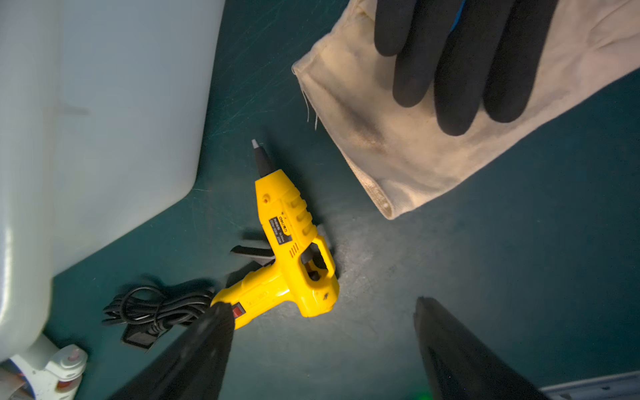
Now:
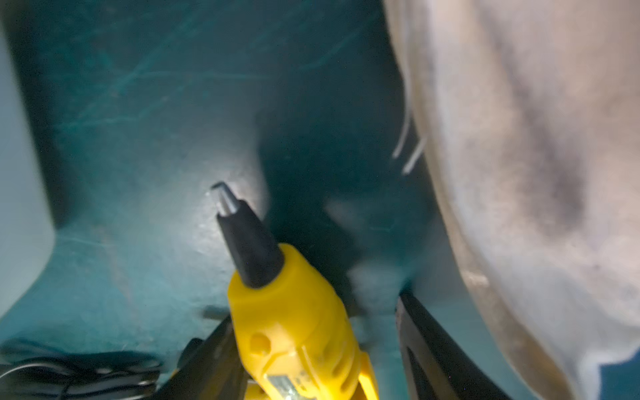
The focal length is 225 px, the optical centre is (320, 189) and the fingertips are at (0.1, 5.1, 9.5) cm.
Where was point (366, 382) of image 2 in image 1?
[321, 245]
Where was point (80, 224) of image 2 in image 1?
[202, 180]
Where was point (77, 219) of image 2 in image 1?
[201, 177]
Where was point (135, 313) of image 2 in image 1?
[211, 233]
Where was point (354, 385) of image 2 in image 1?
[311, 237]
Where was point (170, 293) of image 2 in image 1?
[230, 221]
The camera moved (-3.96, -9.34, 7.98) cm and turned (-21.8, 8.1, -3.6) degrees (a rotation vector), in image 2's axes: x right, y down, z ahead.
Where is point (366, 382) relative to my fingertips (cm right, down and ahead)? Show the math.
Match in image 1: (321, 245)
Lens distortion: small
Without the rotation = (321, 245) rotated by (21.8, -8.1, 3.6) degrees = (288, 157)
Parallax in y = 157 - 382 = -225 px
Pixels from centre = 157 - 189 = -32 px
Depth = (focal length * move down - pixels from centre * move ahead) / parallax = (225 * (-9.34) - (-32) * 7.98) / (-225) = (-2101.5 - (-255.36)) / (-225) = -1846.14 / (-225) = 8.2 cm
Right of the camera ≈ 1.7 cm
Down from the camera ≈ 6.6 cm
From the fingertips = (right, down, depth) - fingertips = (1.7, 6.6, 8.2) - (0.1, 5.1, 9.5) = (1.6, 1.5, -1.3) cm
Is that point where the fingertips would close? yes
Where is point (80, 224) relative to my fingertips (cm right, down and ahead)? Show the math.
Match in image 1: (202, 180)
Lens distortion: small
Without the rotation = (202, 180) rotated by (21.8, -8.1, 3.6) degrees = (146, 72)
Parallax in y = 72 - 224 = -152 px
Pixels from centre = 72 - 189 = -117 px
Depth = (focal length * move down - pixels from centre * move ahead) / parallax = (225 * (-9.34) - (-117) * 7.98) / (-152) = (-2101.5 - (-933.66)) / (-152) = -1167.84 / (-152) = 7.7 cm
Right of the camera = (x - centre x) * depth / focal length = (80 - 320) * 7.7 / 225 = -8.2 cm
Down from the camera = (y - centre y) * depth / focal length = (224 - 189) * 7.7 / 225 = 1.2 cm
From the fingertips = (right, down, depth) - fingertips = (-8.2, 1.2, 7.7) - (0.1, 5.1, 9.5) = (-8.3, -3.9, -1.8) cm
Is that point where the fingertips would close? no
